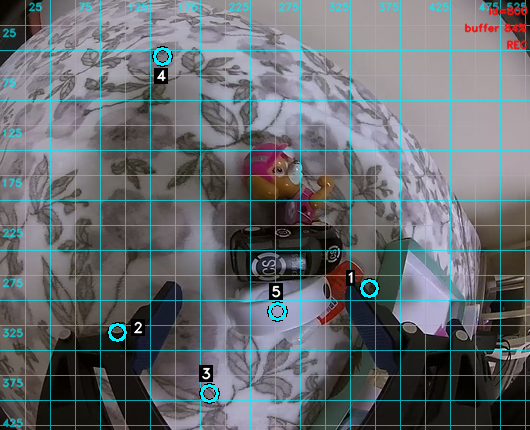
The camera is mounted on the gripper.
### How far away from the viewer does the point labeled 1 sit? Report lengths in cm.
17.4

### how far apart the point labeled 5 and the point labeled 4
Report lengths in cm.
26.7

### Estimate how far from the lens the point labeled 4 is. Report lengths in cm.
16.6

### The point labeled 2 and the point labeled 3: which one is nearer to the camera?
point labeled 2

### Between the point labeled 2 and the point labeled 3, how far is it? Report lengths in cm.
9.6

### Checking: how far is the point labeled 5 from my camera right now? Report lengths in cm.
9.9

